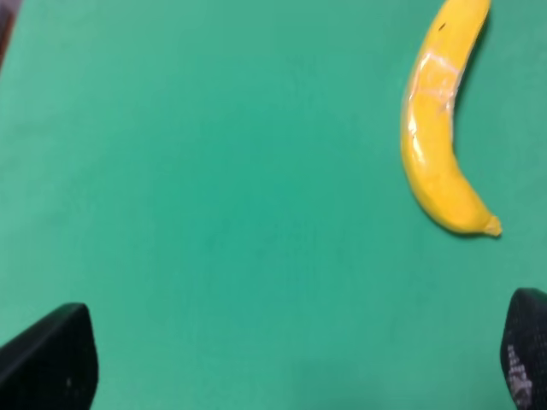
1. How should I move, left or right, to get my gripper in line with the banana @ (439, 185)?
Right
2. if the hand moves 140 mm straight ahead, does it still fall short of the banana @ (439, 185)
Yes
